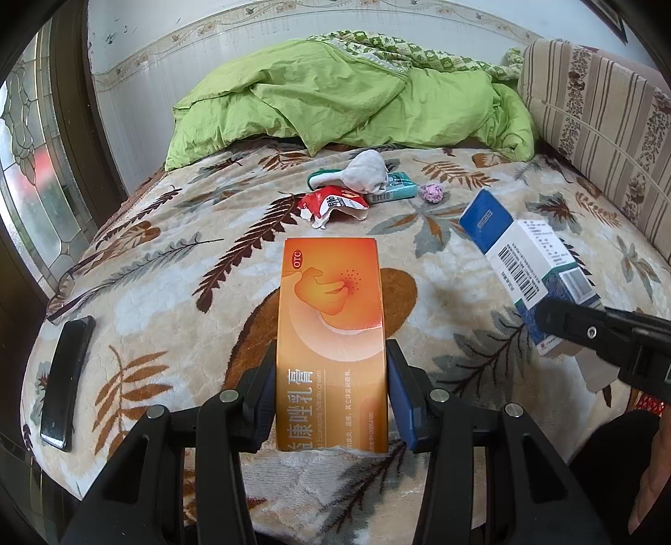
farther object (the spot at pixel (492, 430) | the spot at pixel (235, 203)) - the spot at pixel (235, 203)
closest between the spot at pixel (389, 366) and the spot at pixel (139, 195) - the spot at pixel (389, 366)
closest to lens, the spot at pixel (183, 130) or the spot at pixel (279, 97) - the spot at pixel (279, 97)
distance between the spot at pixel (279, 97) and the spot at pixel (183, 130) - 33 cm
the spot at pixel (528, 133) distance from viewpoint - 46 cm
